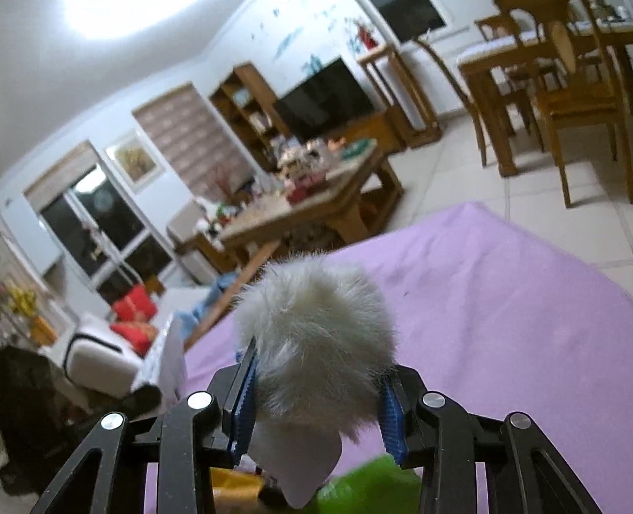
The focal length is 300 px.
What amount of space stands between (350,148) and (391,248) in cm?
198.0

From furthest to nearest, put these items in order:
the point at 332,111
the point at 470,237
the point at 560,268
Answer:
the point at 332,111 → the point at 470,237 → the point at 560,268

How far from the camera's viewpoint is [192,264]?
3466 mm

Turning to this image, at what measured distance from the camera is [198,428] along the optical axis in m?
0.064

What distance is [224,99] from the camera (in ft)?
13.705

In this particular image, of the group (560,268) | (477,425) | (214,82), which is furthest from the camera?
(214,82)

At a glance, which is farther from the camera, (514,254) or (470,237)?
(470,237)

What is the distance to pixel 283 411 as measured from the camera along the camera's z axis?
0.090m

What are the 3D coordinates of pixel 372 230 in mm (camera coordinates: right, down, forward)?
(366, -178, 1949)

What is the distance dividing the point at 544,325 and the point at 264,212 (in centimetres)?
231.9

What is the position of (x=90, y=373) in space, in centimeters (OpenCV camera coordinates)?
(-79.0, 39.1, 76.9)

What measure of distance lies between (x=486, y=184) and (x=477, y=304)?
6.236ft

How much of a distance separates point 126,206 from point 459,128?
4.153m

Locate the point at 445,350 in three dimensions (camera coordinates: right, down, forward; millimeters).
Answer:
(94, 67, 198)

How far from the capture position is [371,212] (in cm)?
204.2

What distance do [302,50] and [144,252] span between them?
3.396 metres

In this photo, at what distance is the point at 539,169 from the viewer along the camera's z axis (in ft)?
4.842

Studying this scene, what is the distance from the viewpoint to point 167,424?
0.200 ft

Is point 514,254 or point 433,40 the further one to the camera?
point 433,40

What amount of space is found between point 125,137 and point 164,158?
69.1 cm

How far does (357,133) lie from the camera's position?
10.748 ft

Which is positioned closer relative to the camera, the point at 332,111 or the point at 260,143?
the point at 332,111

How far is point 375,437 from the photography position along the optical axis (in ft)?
0.575
